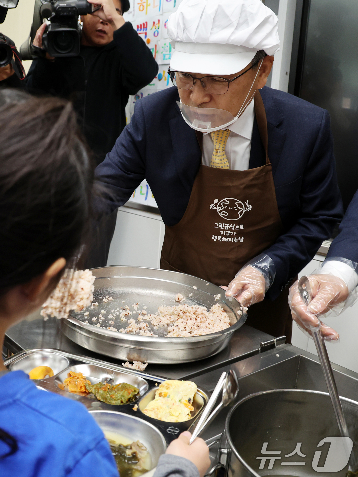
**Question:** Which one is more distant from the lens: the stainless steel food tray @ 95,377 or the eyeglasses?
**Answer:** The eyeglasses.

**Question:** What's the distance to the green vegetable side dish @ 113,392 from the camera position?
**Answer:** Approximately 95.2 cm.

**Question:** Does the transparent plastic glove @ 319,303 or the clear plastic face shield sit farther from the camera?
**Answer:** The clear plastic face shield.

